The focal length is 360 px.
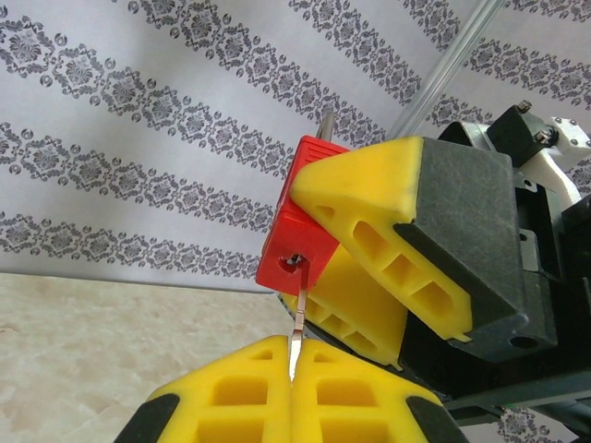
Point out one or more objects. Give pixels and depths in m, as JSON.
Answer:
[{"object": "thin silver metal key", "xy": [295, 348], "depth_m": 0.082}]

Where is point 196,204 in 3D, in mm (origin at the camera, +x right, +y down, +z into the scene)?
(-178, -39, 696)

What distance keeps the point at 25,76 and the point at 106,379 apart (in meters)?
0.415

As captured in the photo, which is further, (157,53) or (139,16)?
(157,53)

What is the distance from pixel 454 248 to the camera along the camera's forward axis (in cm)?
8.8

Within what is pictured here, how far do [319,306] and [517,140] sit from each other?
4.43 inches

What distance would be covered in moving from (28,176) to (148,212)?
189 mm

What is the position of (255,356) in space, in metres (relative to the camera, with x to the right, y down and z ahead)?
(-0.007, 0.029, 0.080)

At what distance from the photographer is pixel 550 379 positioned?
9.0 centimetres

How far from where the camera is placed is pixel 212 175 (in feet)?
2.228

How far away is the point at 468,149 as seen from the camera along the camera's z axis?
0.113 metres

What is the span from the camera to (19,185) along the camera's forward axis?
20.28 inches

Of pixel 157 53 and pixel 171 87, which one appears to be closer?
pixel 157 53

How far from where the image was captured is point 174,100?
564 mm

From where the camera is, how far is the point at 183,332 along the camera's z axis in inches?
26.41

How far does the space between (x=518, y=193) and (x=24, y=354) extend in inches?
22.91

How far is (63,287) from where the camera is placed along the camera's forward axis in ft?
1.979

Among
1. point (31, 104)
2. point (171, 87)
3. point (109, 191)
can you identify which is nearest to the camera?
point (31, 104)
